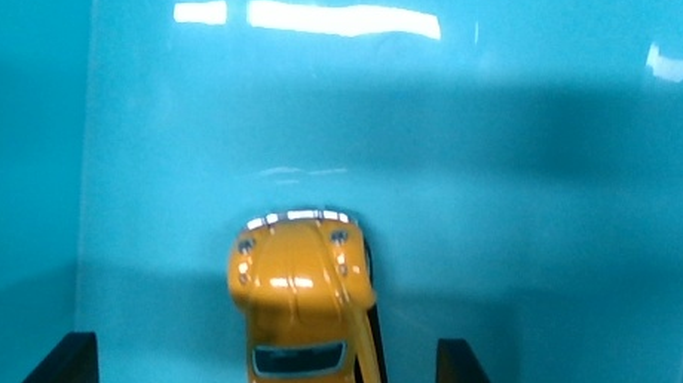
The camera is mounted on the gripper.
<question>In the image from the wrist camera, what shift lines the gripper up on the yellow beetle car?</question>
<answer>right 0.3 inches, up 0.9 inches</answer>
<question>Tell me the along-axis distance from the gripper's tips to the yellow beetle car.</question>
<answer>approx. 1.0 inches</answer>
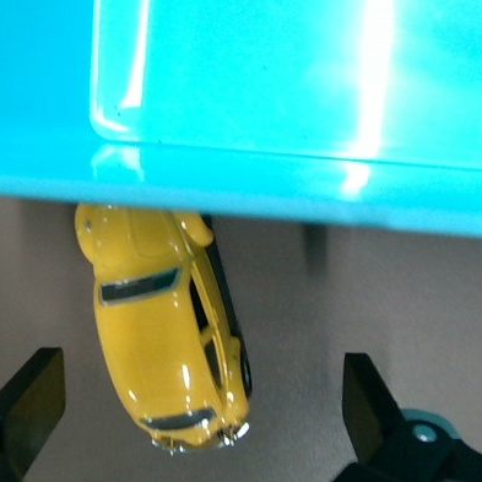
<question>In the image from the wrist camera, what shift lines the gripper up on the yellow beetle car?</question>
<answer>left 0.4 inches, up 0.5 inches</answer>
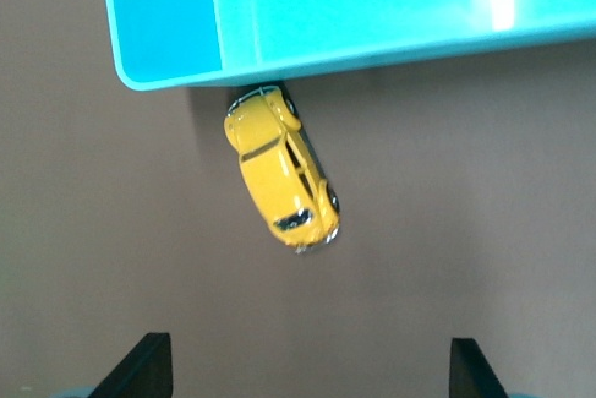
<question>In the image from the wrist camera, what shift lines the gripper up on the yellow beetle car?</question>
<answer>left 0.8 inches, up 1.6 inches</answer>
